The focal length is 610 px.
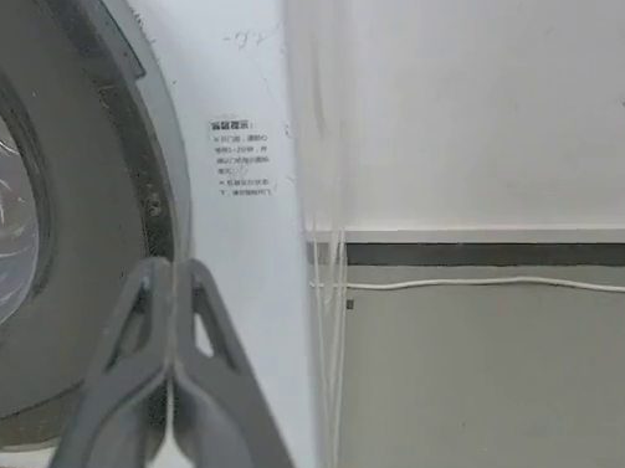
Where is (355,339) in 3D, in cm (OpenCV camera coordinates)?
(5.7, 14.8, 89.5)

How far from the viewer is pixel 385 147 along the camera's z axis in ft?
2.97

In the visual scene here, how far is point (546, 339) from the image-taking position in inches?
34.67

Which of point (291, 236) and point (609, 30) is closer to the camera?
point (291, 236)

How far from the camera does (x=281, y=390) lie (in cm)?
42.5

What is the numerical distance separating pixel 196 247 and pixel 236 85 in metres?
0.10

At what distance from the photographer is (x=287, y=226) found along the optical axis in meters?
0.35

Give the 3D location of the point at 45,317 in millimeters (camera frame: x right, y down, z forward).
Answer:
(-171, 54, 367)

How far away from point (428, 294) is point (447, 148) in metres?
0.22

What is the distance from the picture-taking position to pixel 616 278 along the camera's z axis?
96.9 cm

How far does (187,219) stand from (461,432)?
1.768 feet

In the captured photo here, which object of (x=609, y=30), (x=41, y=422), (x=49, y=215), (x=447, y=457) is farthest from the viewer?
(x=609, y=30)

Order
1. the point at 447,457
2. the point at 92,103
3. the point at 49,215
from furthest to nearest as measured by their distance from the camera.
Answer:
the point at 447,457 → the point at 49,215 → the point at 92,103

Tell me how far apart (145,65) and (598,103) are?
0.72 metres

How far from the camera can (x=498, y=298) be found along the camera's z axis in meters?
0.96

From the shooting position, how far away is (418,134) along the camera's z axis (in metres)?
0.90

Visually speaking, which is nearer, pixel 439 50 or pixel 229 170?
pixel 229 170

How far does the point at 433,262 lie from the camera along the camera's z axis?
100.2cm

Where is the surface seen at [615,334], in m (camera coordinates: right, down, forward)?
(0.376, 0.129, 0.884)

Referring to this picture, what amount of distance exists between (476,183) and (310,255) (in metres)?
0.60

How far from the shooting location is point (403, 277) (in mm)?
1005

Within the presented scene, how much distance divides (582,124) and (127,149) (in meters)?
0.73

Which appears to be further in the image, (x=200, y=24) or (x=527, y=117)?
(x=527, y=117)
